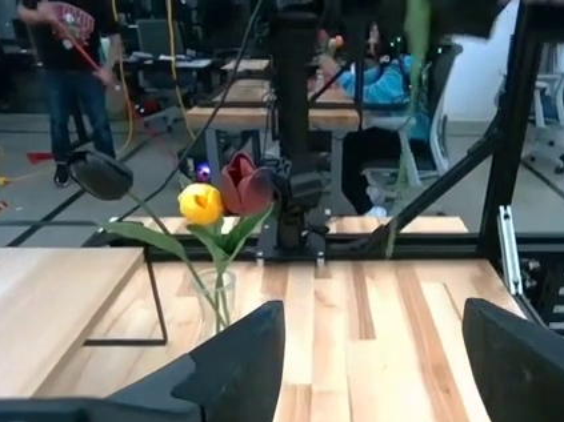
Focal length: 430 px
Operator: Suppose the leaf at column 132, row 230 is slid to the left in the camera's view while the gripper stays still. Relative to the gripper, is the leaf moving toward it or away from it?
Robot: Away from it
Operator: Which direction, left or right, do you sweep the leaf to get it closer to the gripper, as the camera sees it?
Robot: Right
